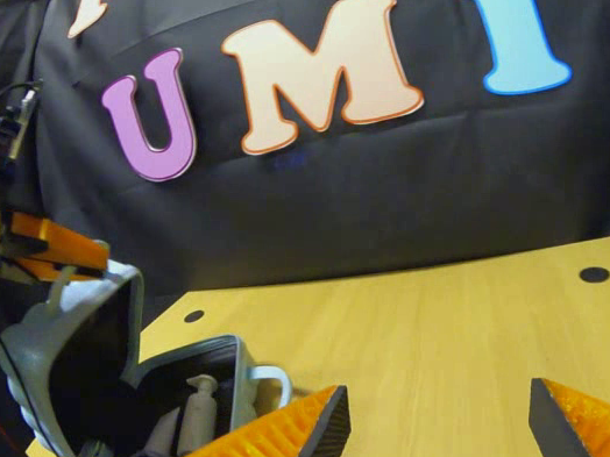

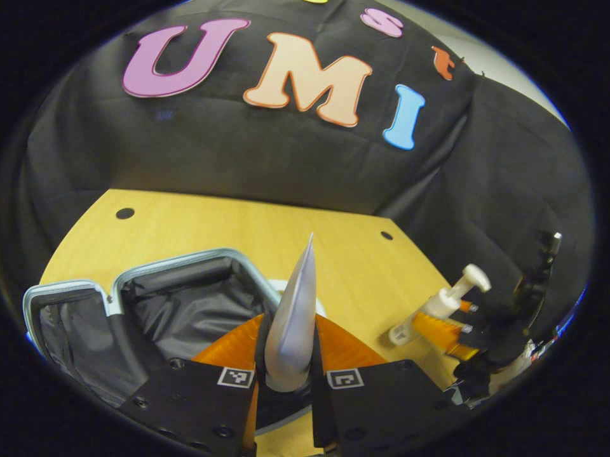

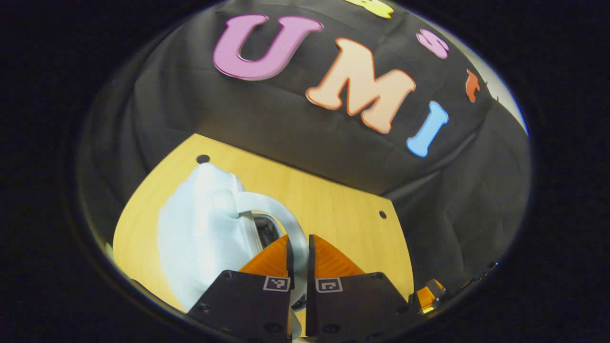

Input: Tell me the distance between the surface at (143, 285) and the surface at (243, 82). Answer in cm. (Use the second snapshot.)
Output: 51.5 cm
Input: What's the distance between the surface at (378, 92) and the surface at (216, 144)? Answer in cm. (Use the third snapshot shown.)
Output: 66.4 cm
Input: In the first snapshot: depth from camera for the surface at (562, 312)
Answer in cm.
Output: 43.4 cm
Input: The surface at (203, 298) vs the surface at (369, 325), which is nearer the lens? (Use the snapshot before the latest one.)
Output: The surface at (203, 298)
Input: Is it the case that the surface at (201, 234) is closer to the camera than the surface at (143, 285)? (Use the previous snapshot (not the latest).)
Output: No
